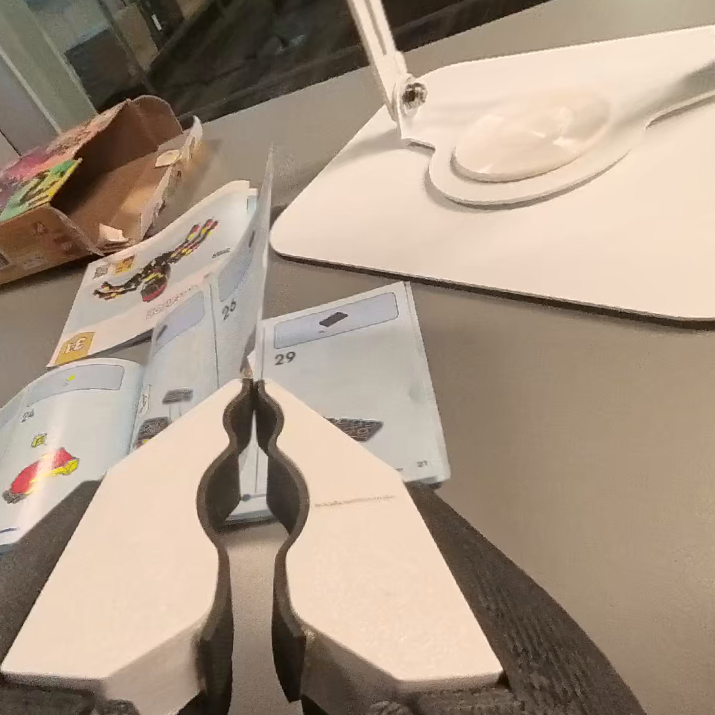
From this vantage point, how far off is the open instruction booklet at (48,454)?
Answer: approximately 21.0 cm
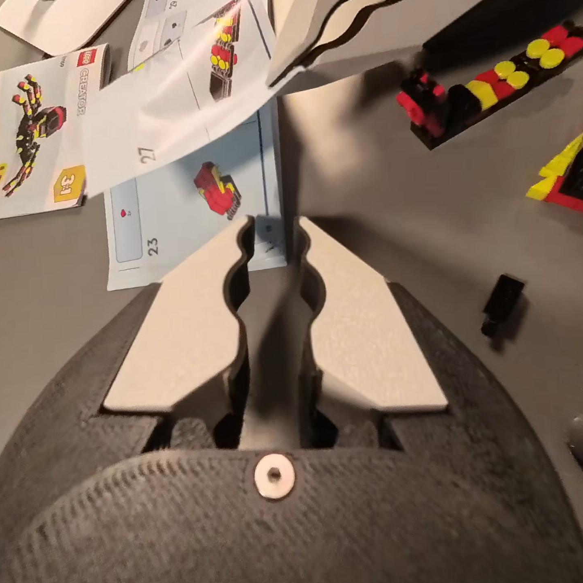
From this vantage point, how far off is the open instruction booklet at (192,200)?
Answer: approximately 16.5 cm
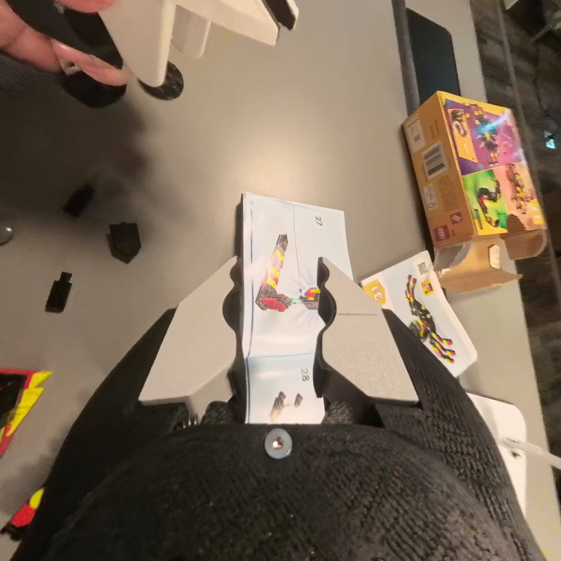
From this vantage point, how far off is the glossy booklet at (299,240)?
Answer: approximately 20.8 cm
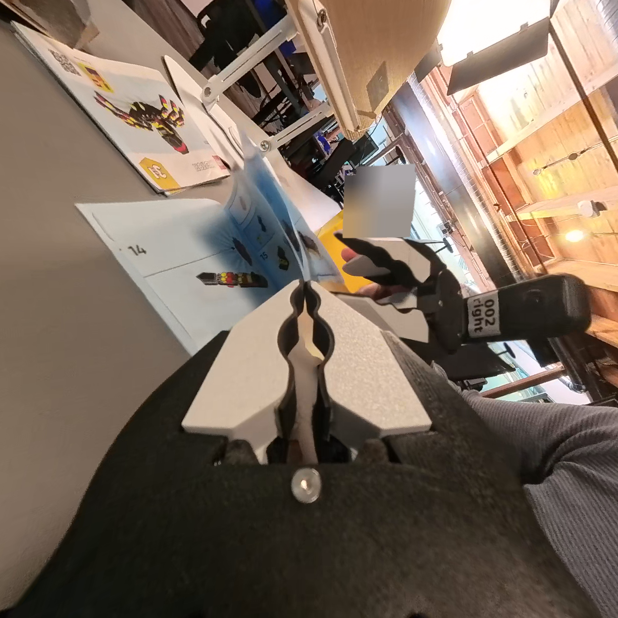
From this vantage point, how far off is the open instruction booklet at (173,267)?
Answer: approximately 15.8 cm
